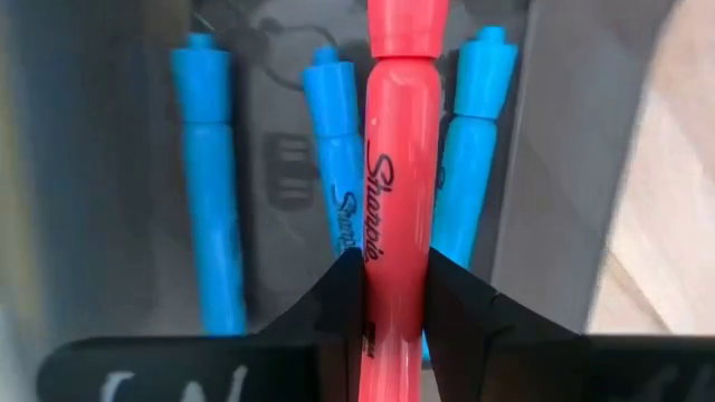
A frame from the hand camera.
Suppose a depth-based mist overlay is applied to the picture. Which of the blue marker @ column 199, row 61 or the red marker @ column 408, row 21 would be hidden less by the mist?
The red marker.
If this image were projected onto a see-through screen, is the cap @ column 487, row 55 on the right or left for viewers on the projector's side?
Right.
If the cap @ column 487, row 55 were pulled directly toward the blue marker @ column 199, row 61, would it move to the right or left in the image?
Left.
If this photo were converted to a disparity image with closer points shown lighter, which would be darker, the red marker @ column 408, row 21 or the cap @ column 487, row 55?
The cap.
After swapping the positions of the red marker @ column 408, row 21 and the blue marker @ column 199, row 61 in an editor, which side of the blue marker @ column 199, row 61 is the red marker @ column 408, row 21 on, left or right?
Left.
